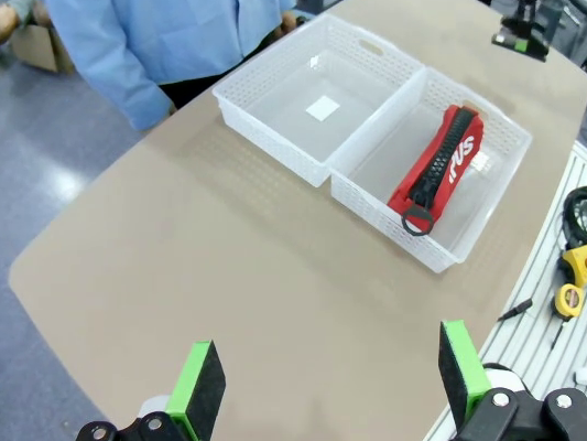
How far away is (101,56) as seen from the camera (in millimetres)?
570

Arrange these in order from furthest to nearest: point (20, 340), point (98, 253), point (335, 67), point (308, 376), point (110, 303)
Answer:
point (20, 340) > point (335, 67) > point (98, 253) > point (110, 303) > point (308, 376)

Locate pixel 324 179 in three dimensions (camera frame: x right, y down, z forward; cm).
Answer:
(4.3, -5.8, 55.8)

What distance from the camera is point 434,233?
0.56 m

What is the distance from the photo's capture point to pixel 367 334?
1.610ft

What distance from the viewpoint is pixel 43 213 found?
62.13 inches

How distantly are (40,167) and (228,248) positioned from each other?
1.67 metres

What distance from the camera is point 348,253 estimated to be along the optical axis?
543 millimetres

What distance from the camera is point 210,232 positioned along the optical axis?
1.801 ft

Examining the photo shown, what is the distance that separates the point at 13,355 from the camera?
1274 mm

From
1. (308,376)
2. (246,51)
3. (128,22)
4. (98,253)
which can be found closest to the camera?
(308,376)

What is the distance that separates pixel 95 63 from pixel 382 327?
60.2 cm

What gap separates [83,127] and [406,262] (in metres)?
1.85

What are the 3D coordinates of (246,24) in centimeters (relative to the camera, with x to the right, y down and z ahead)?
(-9.4, -38.5, 72.2)

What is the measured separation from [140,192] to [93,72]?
0.749ft

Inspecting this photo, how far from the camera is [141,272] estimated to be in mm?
517

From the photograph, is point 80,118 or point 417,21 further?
point 80,118

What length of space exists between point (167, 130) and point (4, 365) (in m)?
1.36

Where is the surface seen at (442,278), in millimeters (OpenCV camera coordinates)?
(208, 80, 530)

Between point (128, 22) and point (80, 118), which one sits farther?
point (80, 118)

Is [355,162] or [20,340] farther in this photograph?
[20,340]

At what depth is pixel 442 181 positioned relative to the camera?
0.51m

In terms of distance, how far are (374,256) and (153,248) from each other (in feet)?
1.01
